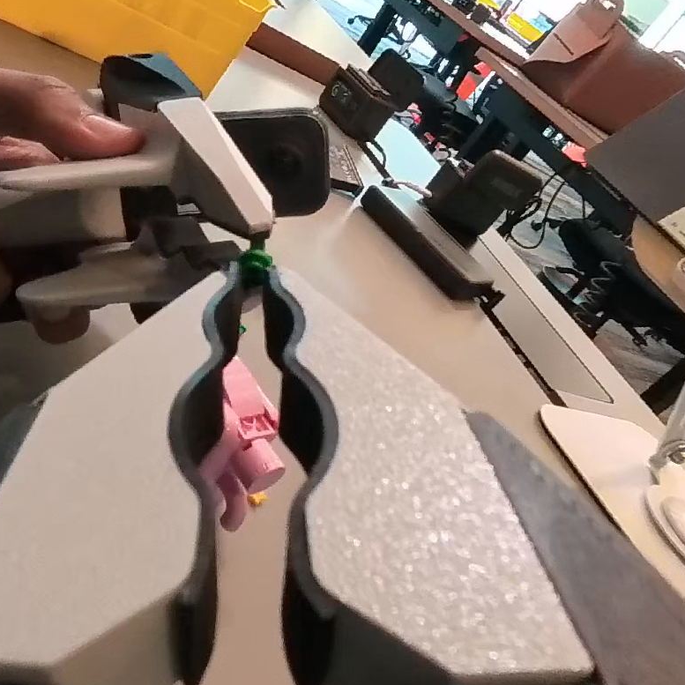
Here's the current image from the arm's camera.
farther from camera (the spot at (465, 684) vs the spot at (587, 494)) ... the spot at (587, 494)
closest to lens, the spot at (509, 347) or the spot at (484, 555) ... the spot at (484, 555)
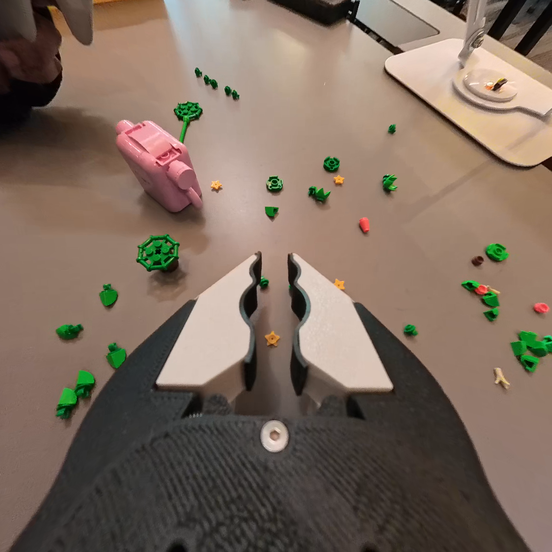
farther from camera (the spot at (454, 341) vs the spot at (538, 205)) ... the spot at (538, 205)
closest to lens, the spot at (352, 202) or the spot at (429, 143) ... the spot at (352, 202)
